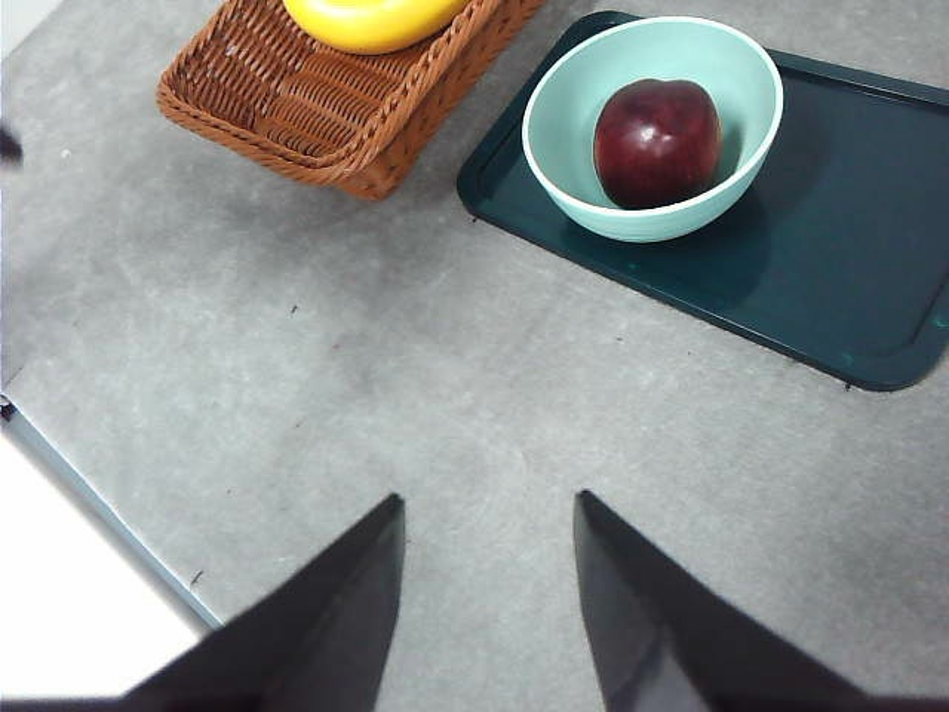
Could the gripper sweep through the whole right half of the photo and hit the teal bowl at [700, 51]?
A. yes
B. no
A
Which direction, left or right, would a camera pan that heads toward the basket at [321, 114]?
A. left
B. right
A
